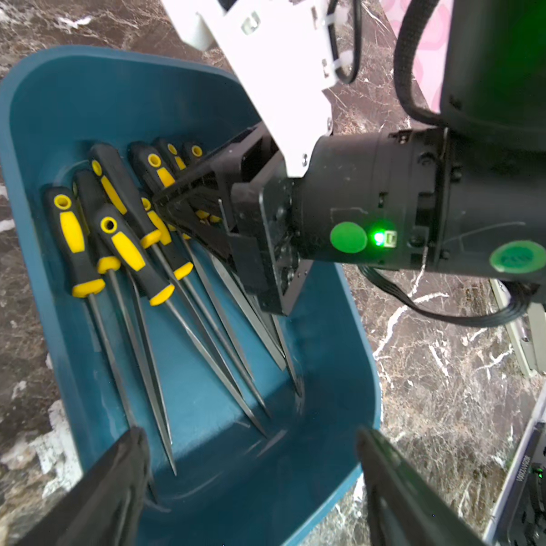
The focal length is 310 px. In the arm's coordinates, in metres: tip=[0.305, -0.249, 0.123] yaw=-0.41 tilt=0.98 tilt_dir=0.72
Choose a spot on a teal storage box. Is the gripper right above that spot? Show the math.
Teal storage box: at (257, 487)
Going straight down, the gripper lands at: (152, 425)
Gap right in the image ≈ 0.058 m
Gap up in the image ≈ -0.033 m
Image right, in the arm's axes = (cos(yaw), sin(yaw)) = (cos(-0.41), sin(-0.41)) = (0.917, -0.399)
Image up, in the arm's axes = (-sin(yaw), cos(yaw)) = (0.399, 0.917)
Move = gap right × image right + gap up × image up = 0.058 × (0.917, -0.399) + (-0.033) × (0.399, 0.917) = (0.040, -0.053) m
Goal = tip + move = (0.305, -0.249) + (0.040, -0.053) = (0.345, -0.302) m
Length of the move = √(0.040² + (-0.053)²) = 0.066 m
Lined up (within 0.02 m)? 0.066 ≥ 0.02, so no
